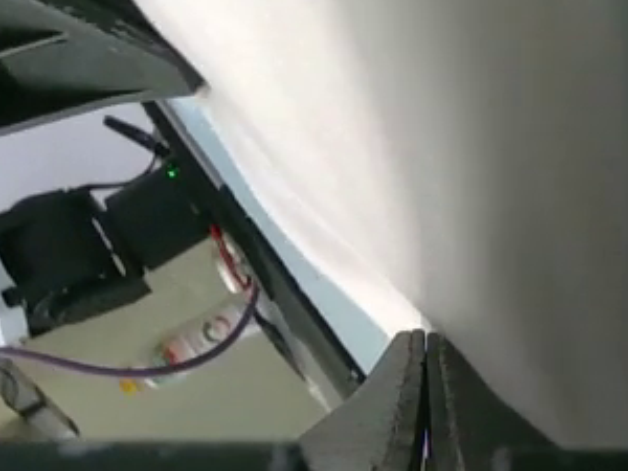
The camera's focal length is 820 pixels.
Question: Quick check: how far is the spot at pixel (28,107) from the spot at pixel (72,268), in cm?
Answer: 29.4 cm

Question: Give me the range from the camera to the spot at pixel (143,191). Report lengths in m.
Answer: 0.562 m

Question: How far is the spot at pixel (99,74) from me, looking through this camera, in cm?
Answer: 24.5 cm

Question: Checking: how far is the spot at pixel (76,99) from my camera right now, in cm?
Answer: 25.4 cm

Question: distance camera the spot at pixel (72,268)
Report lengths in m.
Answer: 0.542 m

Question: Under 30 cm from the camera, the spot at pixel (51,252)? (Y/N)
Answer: N

